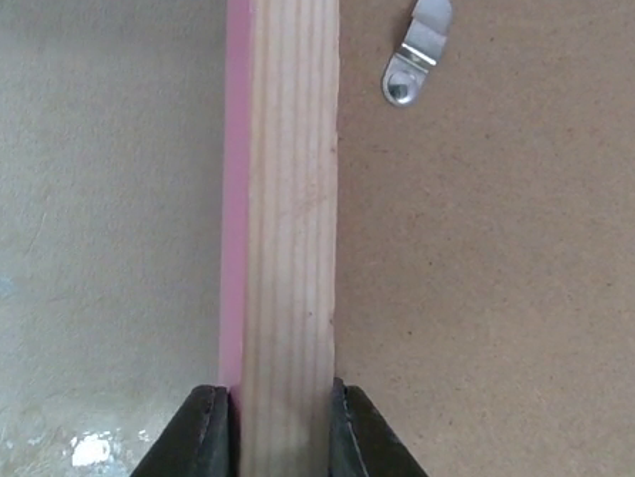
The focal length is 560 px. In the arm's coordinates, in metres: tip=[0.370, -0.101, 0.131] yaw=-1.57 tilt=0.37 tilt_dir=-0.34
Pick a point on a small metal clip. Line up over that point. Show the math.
Small metal clip: at (420, 50)
Spot straight below the gripper: (280, 416)
Offset right in the picture ≈ 0.067 m
Offset up in the picture ≈ 0.084 m
Picture right, in the arm's axes = (cos(yaw), sin(yaw)) = (cos(-1.57), sin(-1.57)) = (0.001, -1.000)
Picture up, in the arm's axes = (-sin(yaw), cos(yaw)) = (1.000, 0.001)
Move = offset right × picture right + offset up × picture up = 0.067 × (0.001, -1.000) + 0.084 × (1.000, 0.001) = (0.084, -0.067) m
Target = tip + move = (0.370, -0.101) + (0.084, -0.067) = (0.454, -0.168) m
Distance to move = √(0.084² + (-0.067)²) = 0.107 m
Lined up before moving (within 0.02 m)? 0.107 ≥ 0.02, so no
